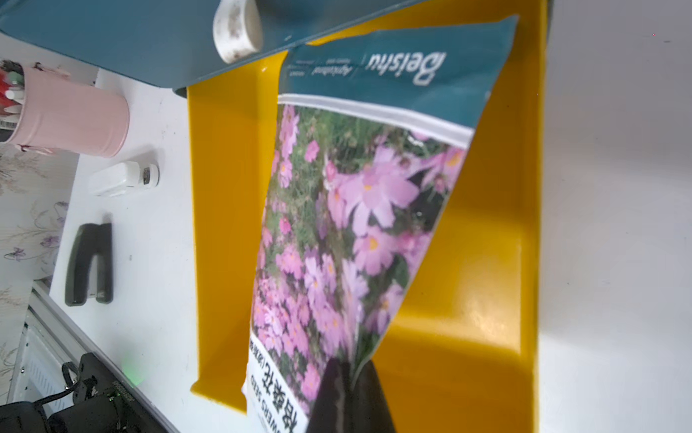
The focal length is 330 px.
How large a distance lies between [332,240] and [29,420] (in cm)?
46.2

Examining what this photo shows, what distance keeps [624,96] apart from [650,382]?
158 millimetres

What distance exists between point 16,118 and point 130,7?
421 millimetres

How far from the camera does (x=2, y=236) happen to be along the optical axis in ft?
1.746

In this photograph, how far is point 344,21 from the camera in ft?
0.408

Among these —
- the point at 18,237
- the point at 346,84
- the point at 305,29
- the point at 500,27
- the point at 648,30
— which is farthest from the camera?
the point at 18,237

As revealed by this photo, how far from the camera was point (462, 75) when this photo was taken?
8.3 cm

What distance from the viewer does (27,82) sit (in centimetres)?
36.8

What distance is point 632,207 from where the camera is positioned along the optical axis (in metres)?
0.204

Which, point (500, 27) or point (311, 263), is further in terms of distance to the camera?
point (311, 263)

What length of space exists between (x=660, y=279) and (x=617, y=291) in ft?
0.072

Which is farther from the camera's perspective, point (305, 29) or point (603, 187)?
point (603, 187)

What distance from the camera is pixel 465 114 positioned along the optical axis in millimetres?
79

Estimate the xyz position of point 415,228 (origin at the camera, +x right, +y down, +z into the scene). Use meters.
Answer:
(0.018, 0.002, 0.086)

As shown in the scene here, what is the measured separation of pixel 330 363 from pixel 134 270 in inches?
17.61

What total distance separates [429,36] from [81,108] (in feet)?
1.626

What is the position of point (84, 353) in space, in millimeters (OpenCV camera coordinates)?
(-366, 176, 479)

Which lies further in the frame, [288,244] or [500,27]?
[288,244]

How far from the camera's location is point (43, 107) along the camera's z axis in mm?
380

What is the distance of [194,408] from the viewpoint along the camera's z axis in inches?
15.07

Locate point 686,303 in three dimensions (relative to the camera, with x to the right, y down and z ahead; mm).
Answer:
(191, 44, 195)

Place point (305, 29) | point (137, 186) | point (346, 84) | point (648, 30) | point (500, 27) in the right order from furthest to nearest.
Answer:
point (137, 186) → point (648, 30) → point (305, 29) → point (346, 84) → point (500, 27)

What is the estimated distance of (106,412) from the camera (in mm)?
415
